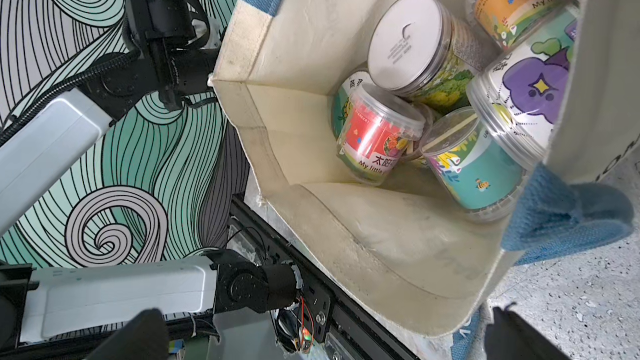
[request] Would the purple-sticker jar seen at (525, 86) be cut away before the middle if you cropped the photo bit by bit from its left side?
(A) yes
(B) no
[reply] (B)
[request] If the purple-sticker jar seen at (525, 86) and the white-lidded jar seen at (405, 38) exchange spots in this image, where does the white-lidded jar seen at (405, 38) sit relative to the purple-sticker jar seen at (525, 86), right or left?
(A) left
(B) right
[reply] (B)
